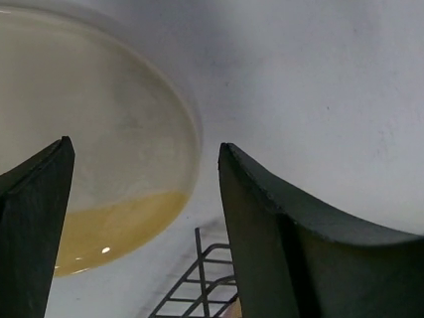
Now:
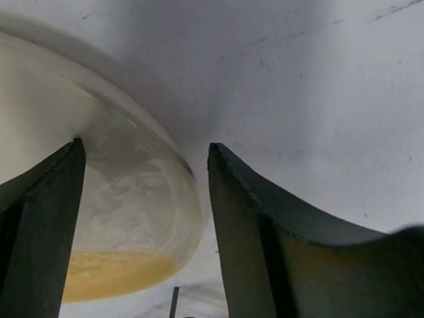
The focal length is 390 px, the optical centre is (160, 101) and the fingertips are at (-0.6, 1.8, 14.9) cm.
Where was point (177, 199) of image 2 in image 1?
[175, 130]
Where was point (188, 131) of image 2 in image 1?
[173, 61]
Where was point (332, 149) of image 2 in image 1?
[284, 50]
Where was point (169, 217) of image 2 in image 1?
[172, 150]
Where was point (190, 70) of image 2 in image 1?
[166, 5]
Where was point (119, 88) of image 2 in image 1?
[116, 35]
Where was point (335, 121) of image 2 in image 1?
[279, 26]
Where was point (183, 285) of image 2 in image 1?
[202, 225]
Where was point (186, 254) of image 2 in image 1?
[191, 180]
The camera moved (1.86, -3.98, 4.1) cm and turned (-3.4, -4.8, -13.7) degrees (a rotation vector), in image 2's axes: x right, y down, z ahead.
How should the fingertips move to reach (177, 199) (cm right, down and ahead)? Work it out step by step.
Match in image 1: (175, 130)
Lens distortion: small
Corrected for the turn = (175, 130) rotated by (3.4, 4.8, 13.7) degrees = (203, 114)
Parallax in y = 114 - 199 = -85 px
Pixels from centre = 114 - 101 = 13 px
Depth = (focal length · move down - pixels from centre · move ahead) / parallax = (390 · (-3.98) - 13 · 4.1) / (-85) = (-1552.2 - 53.3) / (-85) = -1605.5 / (-85) = 18.9 cm
Right of the camera = (x - centre x) · depth / focal length = (177 - 160) · 18.9 / 390 = 0.8 cm
Down from the camera = (y - centre y) · depth / focal length = (199 - 101) · 18.9 / 390 = 4.7 cm
Offset = (right, down, depth) - fingertips = (0.8, 4.7, 18.9) - (-0.6, 1.8, 14.9) = (1.4, 2.9, 4.0) cm
Would closing now pinch that exact spot? no
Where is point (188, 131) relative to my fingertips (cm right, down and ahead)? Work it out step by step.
Match in image 1: (173, 61)
Lens distortion: small
Corrected for the turn = (173, 61) rotated by (3.4, 4.8, 13.7) degrees = (218, 45)
Parallax in y = 45 - 131 = -86 px
Pixels from centre = 45 - 101 = -56 px
Depth = (focal length · move down - pixels from centre · move ahead) / parallax = (390 · (-3.98) - (-56) · 4.1) / (-86) = (-1552.2 - (-229.6)) / (-86) = -1322.6 / (-86) = 15.4 cm
Right of the camera = (x - centre x) · depth / focal length = (188 - 160) · 15.4 / 390 = 1.1 cm
Down from the camera = (y - centre y) · depth / focal length = (131 - 101) · 15.4 / 390 = 1.2 cm
Offset = (right, down, depth) - fingertips = (1.1, 1.2, 15.4) - (-0.6, 1.8, 14.9) = (1.7, -0.6, 0.5) cm
Would closing now pinch that exact spot? maybe
